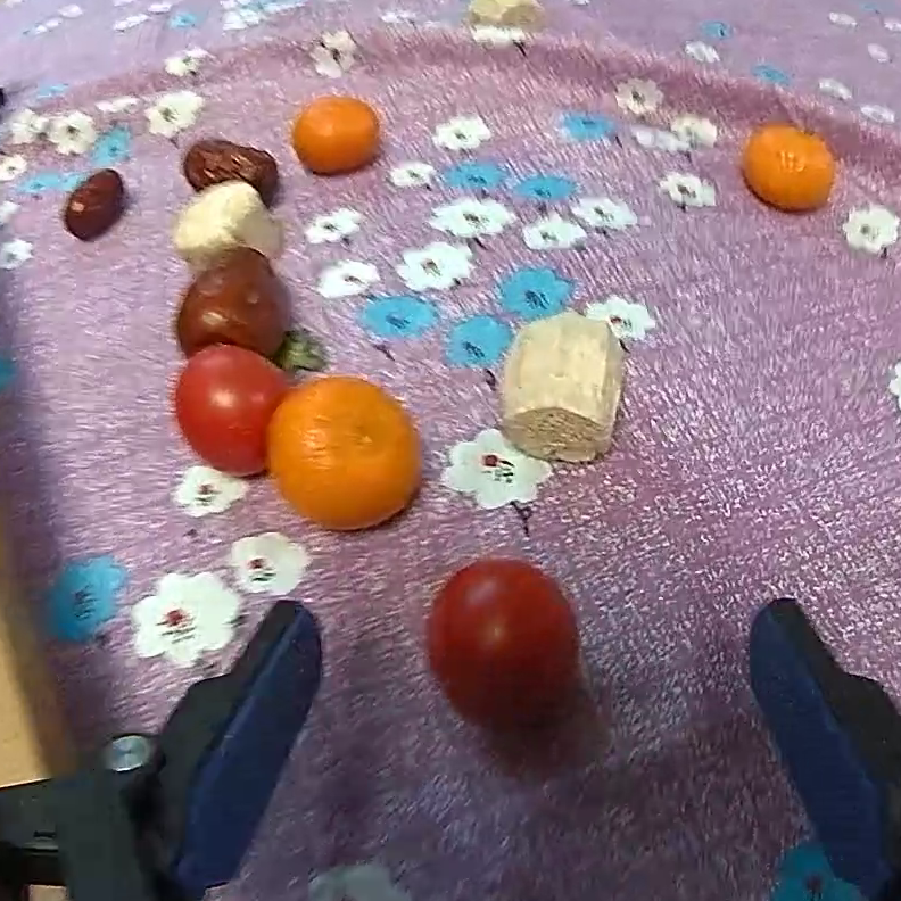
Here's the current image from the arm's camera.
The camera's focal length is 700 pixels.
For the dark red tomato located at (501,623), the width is 0.027 m.
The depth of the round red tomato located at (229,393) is 0.149 m.
